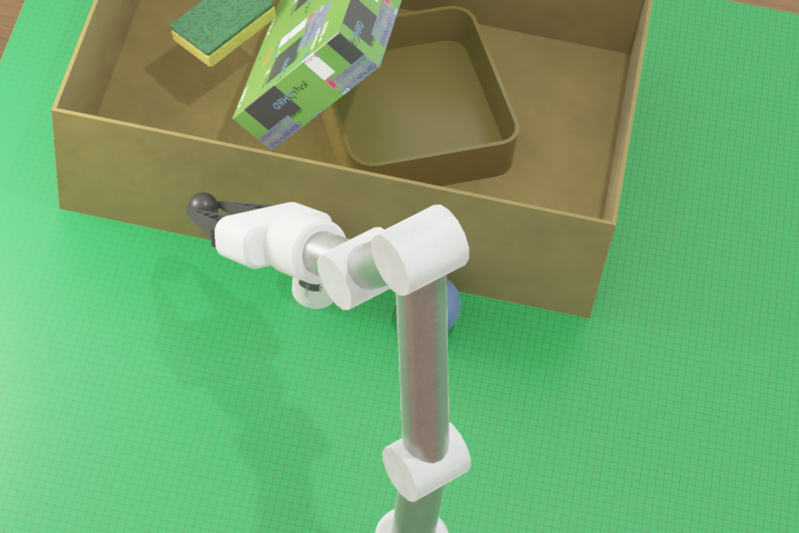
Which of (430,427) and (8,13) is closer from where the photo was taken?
(430,427)

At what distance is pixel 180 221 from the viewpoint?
2.273 meters

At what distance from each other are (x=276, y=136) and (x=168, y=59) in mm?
275

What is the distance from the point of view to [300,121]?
7.227 ft

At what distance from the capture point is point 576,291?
88.07 inches

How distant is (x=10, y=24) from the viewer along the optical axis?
336.8 cm

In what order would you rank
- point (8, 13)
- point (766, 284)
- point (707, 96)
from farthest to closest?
point (8, 13) > point (707, 96) > point (766, 284)

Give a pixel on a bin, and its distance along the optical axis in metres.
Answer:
(428, 106), 2.423 metres

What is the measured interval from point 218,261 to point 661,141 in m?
0.548

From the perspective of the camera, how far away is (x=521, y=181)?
2.372m

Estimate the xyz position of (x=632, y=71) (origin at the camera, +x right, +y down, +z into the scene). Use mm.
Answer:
(268, -225, 2383)

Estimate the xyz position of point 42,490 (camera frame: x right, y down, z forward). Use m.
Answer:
(-0.361, 0.226, 2.090)

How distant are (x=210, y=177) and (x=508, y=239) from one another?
323 mm

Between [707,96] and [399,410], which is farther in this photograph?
[707,96]

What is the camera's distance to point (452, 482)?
213.4 centimetres

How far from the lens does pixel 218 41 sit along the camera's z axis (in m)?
2.303

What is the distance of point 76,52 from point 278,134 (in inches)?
9.17

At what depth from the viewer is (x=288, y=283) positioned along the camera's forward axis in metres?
2.265
